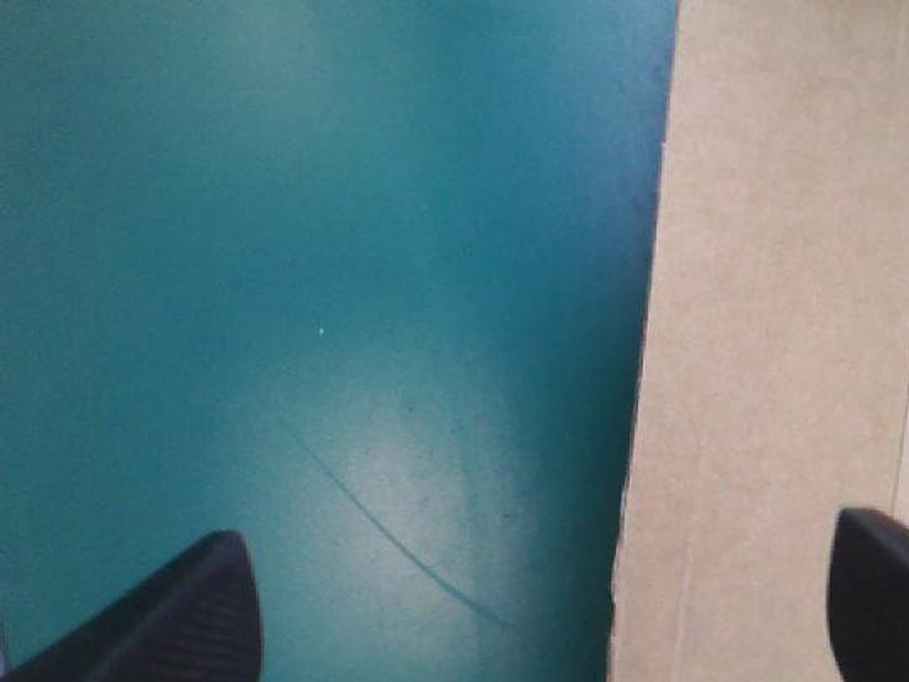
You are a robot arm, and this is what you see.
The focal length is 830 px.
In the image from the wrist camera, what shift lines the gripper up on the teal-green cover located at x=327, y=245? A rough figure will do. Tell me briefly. Move the gripper 3in to the left and 0in up.
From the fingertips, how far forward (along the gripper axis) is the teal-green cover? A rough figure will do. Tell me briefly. I'd say 7in.
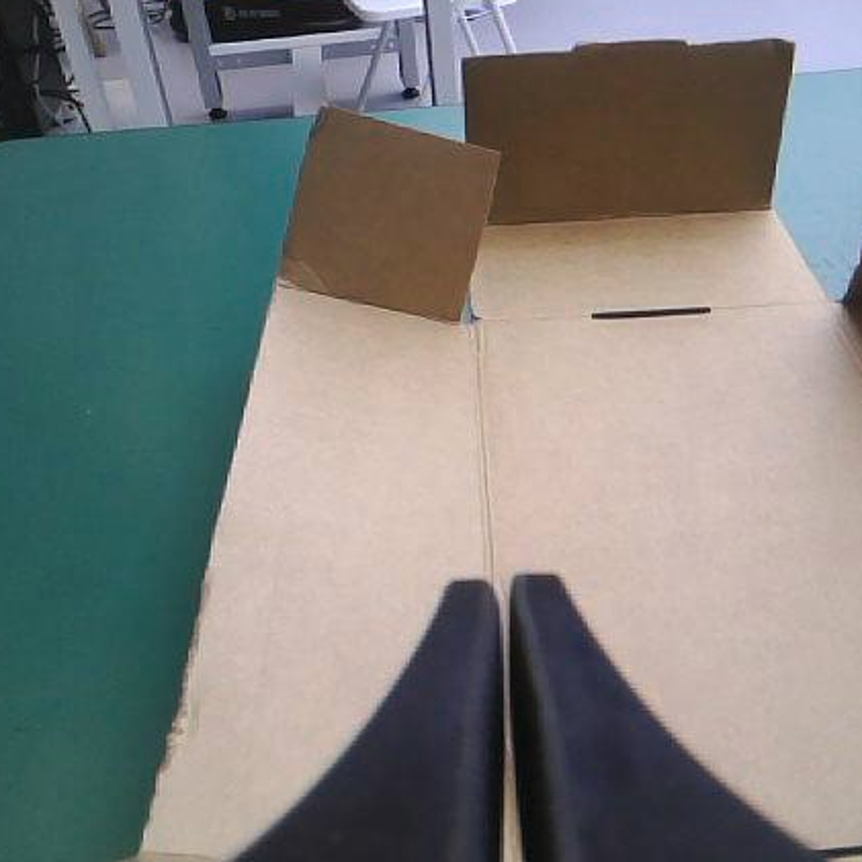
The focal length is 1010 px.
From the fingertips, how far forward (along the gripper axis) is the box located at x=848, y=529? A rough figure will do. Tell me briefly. I'd say 9in.
